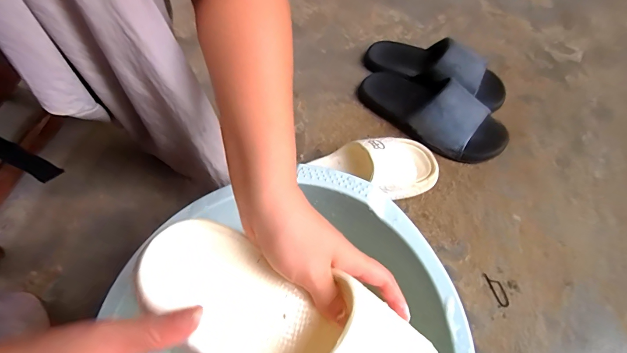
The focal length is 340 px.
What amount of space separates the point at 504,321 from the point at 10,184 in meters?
0.763

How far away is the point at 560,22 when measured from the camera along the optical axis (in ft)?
2.341

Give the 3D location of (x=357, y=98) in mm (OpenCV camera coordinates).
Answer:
(84, -147, 636)

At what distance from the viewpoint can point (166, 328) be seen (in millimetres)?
195

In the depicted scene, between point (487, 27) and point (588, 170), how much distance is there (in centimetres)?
36.0

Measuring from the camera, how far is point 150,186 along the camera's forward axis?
1.924ft

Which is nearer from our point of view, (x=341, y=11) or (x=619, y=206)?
(x=619, y=206)

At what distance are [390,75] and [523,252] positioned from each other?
0.368m

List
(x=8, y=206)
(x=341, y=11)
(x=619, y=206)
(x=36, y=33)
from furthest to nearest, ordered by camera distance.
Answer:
(x=341, y=11), (x=8, y=206), (x=619, y=206), (x=36, y=33)

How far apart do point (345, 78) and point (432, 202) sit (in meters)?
0.297

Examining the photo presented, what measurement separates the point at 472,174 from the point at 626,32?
19.29 inches

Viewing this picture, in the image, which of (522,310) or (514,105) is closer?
(522,310)

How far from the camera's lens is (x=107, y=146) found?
0.651 metres

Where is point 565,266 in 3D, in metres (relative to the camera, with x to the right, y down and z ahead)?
(0.349, 0.125, 0.464)

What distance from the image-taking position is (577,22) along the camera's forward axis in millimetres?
711

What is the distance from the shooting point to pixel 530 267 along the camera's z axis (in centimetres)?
46.8

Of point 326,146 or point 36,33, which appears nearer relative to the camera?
point 36,33

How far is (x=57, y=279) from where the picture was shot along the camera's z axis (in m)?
0.518

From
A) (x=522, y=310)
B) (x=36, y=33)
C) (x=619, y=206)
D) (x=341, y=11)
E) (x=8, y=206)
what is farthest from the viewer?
(x=341, y=11)

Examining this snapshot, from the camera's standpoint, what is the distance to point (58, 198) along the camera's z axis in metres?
0.583

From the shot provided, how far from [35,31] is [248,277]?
9.14 inches

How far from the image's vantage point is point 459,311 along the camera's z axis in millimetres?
313

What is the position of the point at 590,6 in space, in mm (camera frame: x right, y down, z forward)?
(587, -360, 712)
